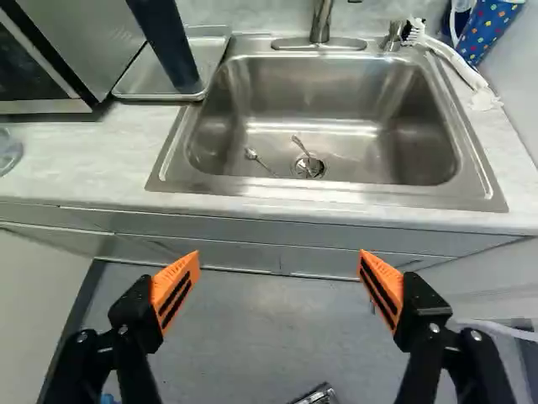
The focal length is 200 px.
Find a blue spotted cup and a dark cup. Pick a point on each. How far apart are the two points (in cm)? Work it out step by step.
Blue spotted cup: pixel (489, 27), depth ≈ 40.5 cm
Dark cup: pixel (171, 43), depth ≈ 41.4 cm
Gap in the image plane ≈ 68.5 cm
Depth gap = 41.4 − 40.5 = 0.9 cm
Distance = √(gap in the image plane² + depth gap²) = √(68.5² + 0.9²) = 68.5 cm
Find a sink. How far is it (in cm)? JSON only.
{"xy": [337, 97], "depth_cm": 62.3}
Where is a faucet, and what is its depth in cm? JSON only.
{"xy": [321, 22], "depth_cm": 48.7}
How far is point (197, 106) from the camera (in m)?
0.465
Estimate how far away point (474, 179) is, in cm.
34.8
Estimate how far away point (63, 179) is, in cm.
39.0
